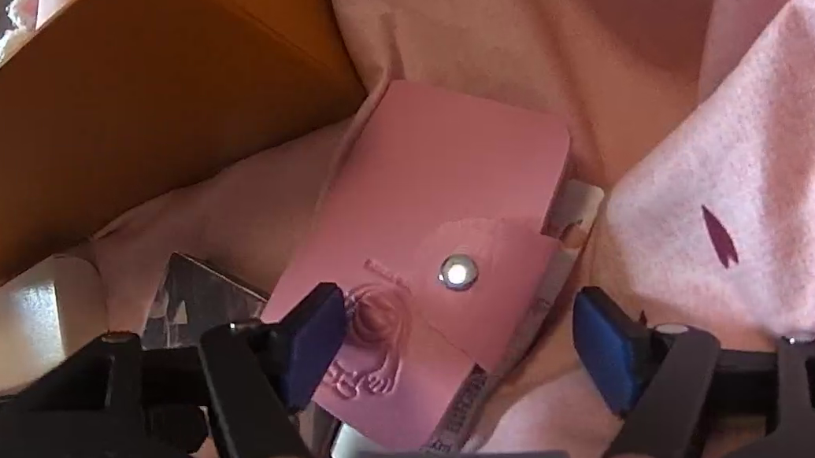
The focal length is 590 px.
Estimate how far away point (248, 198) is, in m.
0.217
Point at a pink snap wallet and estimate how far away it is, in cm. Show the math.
Position in the image: (427, 237)
Edge pixels: (347, 422), (512, 107)
Size in pixels = sqrt((512 - 347)^2 + (422 - 107)^2) = 356 px
Physical size ≈ 10.3 cm
Distance = focal length * physical size / size in pixels = 590 * 10.3 / 356 = 17.1 cm
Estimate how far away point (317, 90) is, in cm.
19.4
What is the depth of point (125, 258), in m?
0.243
